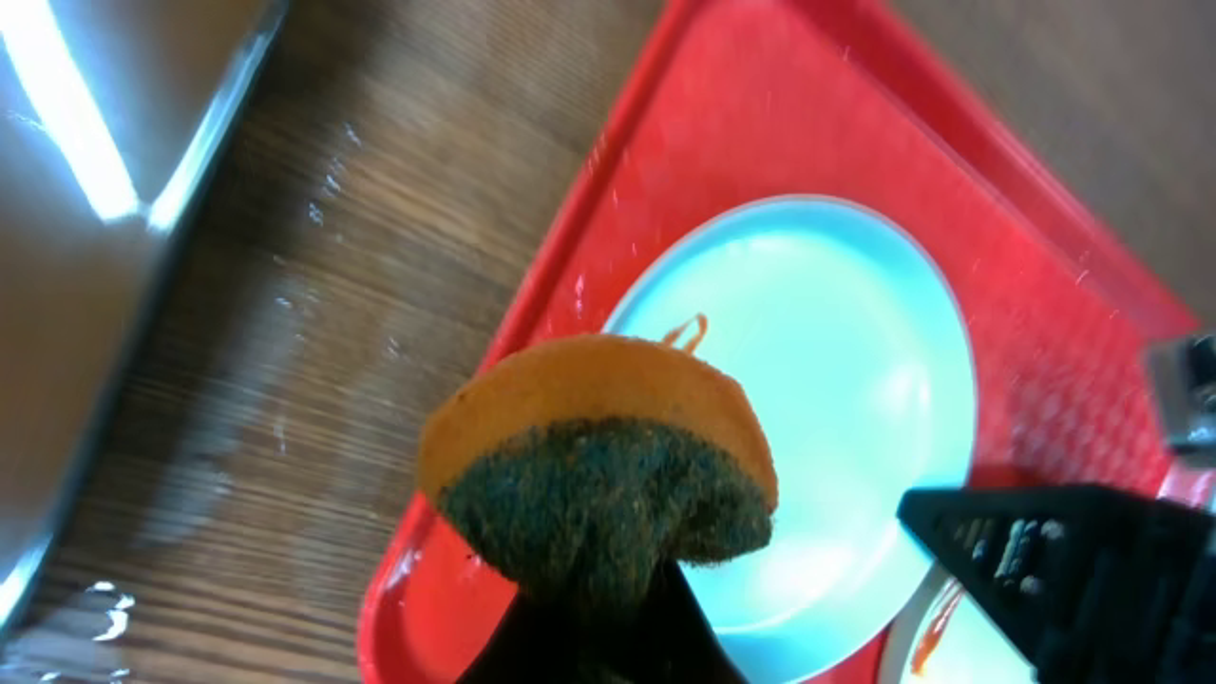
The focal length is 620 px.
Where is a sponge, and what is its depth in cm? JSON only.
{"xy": [597, 475], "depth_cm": 7.4}
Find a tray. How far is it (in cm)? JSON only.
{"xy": [791, 97], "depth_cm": 23.3}
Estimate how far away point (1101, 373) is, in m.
0.322
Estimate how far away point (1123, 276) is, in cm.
30.7
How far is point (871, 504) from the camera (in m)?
0.271
